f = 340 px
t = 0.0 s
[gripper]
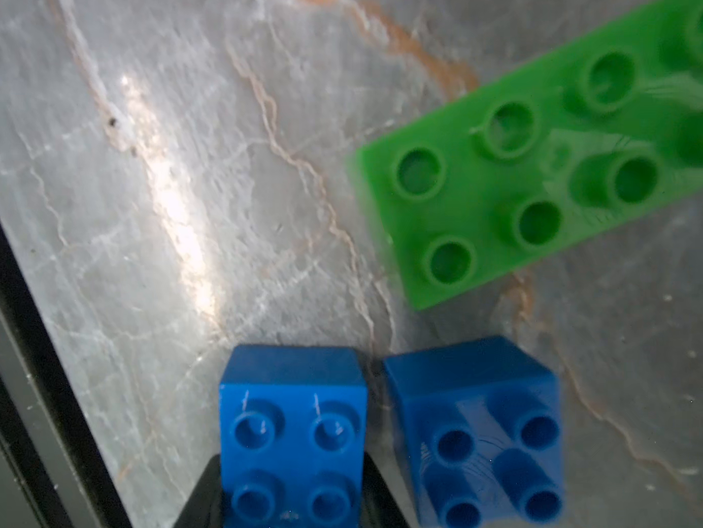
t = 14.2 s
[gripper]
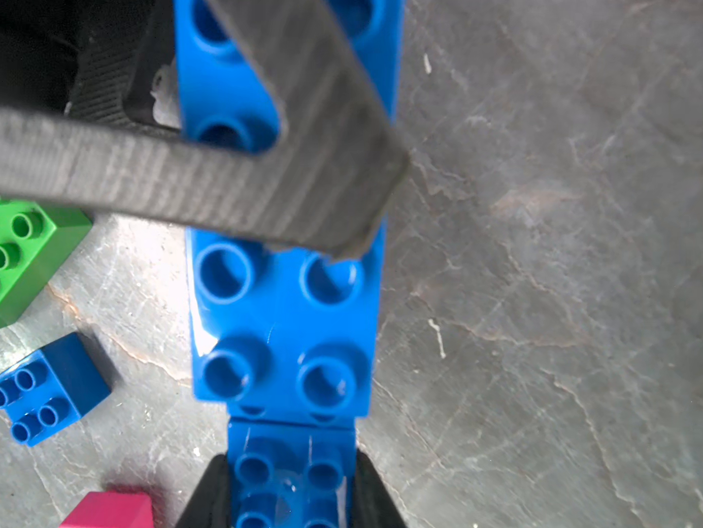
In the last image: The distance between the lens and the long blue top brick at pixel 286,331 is 0.055 m.
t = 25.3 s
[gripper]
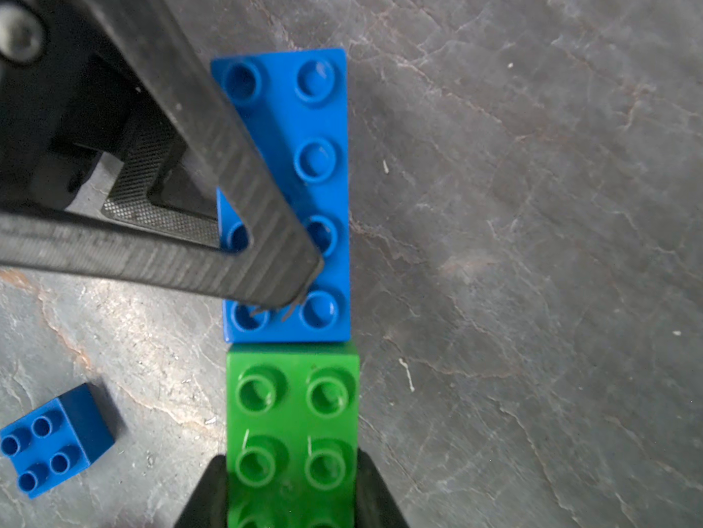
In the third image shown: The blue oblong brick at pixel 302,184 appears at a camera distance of 0.079 m.
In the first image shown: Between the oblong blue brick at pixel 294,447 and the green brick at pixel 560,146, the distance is 0.075 m.
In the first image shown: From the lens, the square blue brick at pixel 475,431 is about 0.078 m away.
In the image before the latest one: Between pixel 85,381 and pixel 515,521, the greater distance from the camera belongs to pixel 515,521.
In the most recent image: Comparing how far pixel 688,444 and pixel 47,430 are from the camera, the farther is pixel 688,444.
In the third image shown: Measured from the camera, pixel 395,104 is 0.169 m away.
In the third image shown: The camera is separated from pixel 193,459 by 0.150 m.
